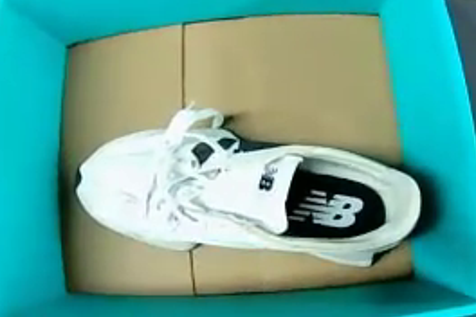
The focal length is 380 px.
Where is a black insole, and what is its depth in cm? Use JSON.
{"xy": [329, 208], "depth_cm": 31.2}
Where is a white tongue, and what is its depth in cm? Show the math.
Pixel: (253, 186)
Edge pixels: (243, 217), (257, 153)
Size in the image = sqrt((257 - 243)^2 + (217 - 153)^2) = 66 px
Actual size ≈ 4.4 cm
Distance = focal length * actual size / size in the image = 380 * 4.4 / 66 = 25.3 cm
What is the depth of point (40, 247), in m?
0.31
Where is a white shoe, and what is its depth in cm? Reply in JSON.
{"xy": [181, 186], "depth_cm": 26.9}
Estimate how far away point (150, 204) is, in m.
0.27
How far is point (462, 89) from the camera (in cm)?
22.8
